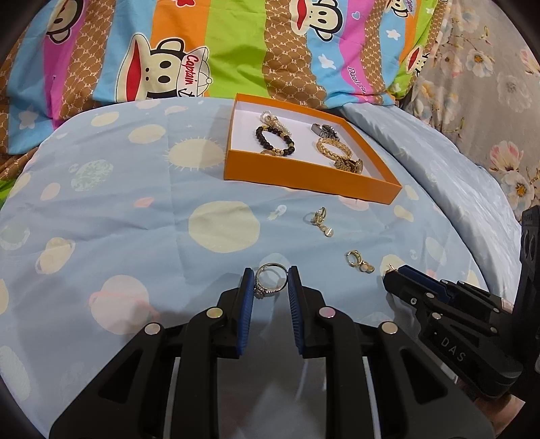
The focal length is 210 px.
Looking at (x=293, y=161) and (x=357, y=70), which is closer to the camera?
(x=293, y=161)

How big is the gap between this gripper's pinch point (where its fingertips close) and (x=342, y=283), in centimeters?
6.0

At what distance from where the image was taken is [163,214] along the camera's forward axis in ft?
0.48

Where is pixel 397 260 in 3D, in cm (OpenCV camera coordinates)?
(12.7, 4.1, 17.6)

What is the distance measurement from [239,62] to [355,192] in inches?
16.18

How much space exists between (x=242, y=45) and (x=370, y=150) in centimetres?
37.4

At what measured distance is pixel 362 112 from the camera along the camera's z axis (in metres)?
0.44

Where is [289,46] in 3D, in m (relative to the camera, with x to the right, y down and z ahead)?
(0.050, -0.449, 0.400)

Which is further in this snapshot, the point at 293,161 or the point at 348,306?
the point at 293,161

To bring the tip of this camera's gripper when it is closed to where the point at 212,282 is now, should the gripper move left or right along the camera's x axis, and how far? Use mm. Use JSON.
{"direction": "left", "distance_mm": 36}

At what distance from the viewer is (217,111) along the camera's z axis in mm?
292

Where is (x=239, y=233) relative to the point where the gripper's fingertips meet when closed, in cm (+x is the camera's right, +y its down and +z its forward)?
(-2.2, -2.4, 2.3)

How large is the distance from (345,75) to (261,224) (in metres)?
0.63

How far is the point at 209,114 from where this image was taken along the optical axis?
0.915 ft

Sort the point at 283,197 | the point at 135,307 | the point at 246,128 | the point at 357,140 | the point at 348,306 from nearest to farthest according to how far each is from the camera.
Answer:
the point at 135,307, the point at 348,306, the point at 283,197, the point at 246,128, the point at 357,140

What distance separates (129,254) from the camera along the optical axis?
4.61 inches

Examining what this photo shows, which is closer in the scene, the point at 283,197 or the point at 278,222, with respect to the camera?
the point at 278,222

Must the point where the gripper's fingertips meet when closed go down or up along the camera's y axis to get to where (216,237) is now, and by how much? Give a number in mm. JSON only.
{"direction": "up", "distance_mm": 22}

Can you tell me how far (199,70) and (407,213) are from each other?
0.49 meters

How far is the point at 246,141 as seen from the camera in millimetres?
246

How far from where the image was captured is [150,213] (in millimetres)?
143

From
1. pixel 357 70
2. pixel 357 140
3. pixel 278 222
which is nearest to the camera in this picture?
pixel 278 222

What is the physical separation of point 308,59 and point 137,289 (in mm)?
610

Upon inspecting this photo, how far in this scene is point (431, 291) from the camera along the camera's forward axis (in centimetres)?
11.2

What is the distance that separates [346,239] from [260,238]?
7.8 cm

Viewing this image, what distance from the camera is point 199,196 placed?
167 mm

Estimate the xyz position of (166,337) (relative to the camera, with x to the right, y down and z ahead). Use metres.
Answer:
(-0.041, 0.047, 0.066)
